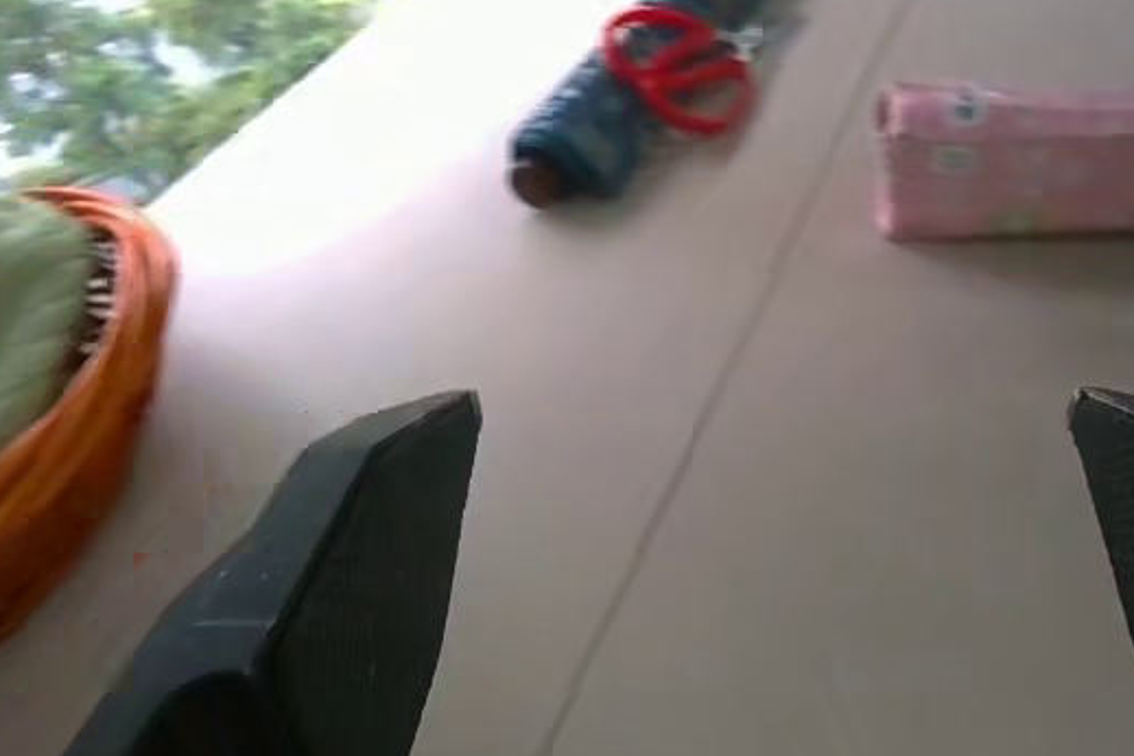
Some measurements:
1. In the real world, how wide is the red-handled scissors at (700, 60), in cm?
9.0
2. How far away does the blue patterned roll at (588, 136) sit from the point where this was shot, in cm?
43.2
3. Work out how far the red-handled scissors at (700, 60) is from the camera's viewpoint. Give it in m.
0.487
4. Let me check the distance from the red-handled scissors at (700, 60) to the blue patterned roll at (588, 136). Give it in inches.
3.9
